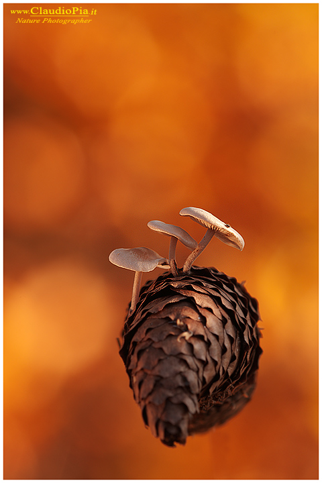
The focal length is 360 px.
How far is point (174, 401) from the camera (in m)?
0.08
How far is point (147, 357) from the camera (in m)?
0.09
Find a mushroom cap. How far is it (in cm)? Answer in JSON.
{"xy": [215, 226], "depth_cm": 9.9}
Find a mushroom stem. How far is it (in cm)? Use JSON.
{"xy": [198, 249], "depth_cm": 10.6}
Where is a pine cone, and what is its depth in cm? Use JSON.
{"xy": [192, 352], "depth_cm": 8.7}
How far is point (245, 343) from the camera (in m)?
0.10
